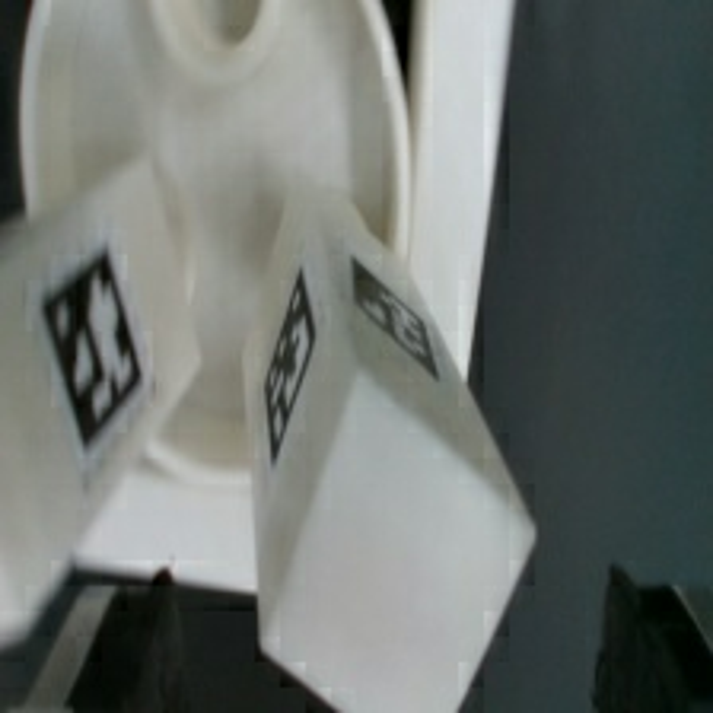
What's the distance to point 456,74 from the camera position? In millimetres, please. roughly 131 millimetres
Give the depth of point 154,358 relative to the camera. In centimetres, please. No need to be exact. roughly 13 centimetres
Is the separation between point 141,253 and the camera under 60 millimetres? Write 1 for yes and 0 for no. 0
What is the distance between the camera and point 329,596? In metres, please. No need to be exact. roughly 0.09 metres
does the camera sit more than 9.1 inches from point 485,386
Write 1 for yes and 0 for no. 0
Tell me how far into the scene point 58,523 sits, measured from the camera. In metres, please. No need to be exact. roughly 0.10 metres
